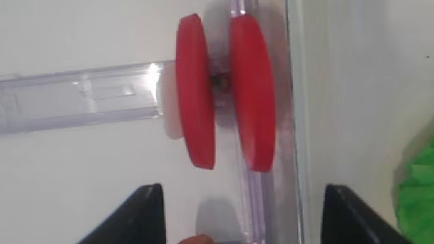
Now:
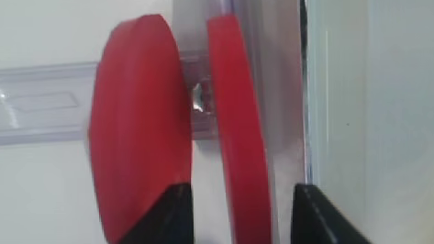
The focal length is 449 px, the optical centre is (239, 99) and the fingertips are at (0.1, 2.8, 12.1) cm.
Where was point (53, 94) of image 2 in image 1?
[119, 86]
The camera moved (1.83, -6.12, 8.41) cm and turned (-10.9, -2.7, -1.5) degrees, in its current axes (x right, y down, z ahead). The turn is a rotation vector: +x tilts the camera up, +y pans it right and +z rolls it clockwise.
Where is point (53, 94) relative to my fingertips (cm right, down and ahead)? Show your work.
Same point in image 1: (119, 86)
Lens distortion: small
Corrected for the turn = (119, 86) rotated by (10.9, 2.7, 1.5) degrees = (140, -3)
Shift in y = -3 - 94 = -97 px
Pixels from centre = -3 - 99 = -102 px
Depth = (focal length × move down - pixels from centre × move ahead) / shift = (449 × (-6.12) - (-102) × 8.41) / (-97) = (-2747.88 - (-857.82)) / (-97) = -1890.06 / (-97) = 19.5 cm
Right of the camera = (x - centre x) × depth / focal length = (53 - 239) × 19.5 / 449 = -8.1 cm
Down from the camera = (y - centre y) × depth / focal length = (94 - 99) × 19.5 / 449 = -0.2 cm
Offset = (right, down, depth) - fingertips = (-8.1, -0.2, 19.5) - (0.1, 2.8, 12.1) = (-8.2, -3.0, 7.4) cm
Would the fingertips close on that exact spot? no
